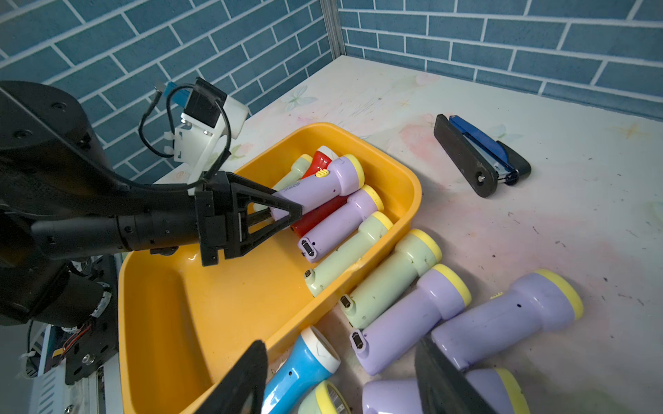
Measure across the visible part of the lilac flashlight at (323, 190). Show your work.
True size ≈ 3.8 cm
Edge pixels: (314, 174), (329, 200)
Size in pixels = √((329 − 314)² + (200 − 174)²) = 30 px
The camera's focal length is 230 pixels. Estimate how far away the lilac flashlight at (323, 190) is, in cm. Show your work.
Depth = focal length × true size ÷ size in pixels = 230 × 3.8 ÷ 30 = 29.1 cm
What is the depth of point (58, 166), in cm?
15.6
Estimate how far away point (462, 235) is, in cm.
29.8
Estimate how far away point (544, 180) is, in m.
0.316
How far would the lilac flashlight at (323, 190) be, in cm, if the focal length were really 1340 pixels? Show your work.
Depth = focal length × true size ÷ size in pixels = 1340 × 3.8 ÷ 30 = 169.7 cm
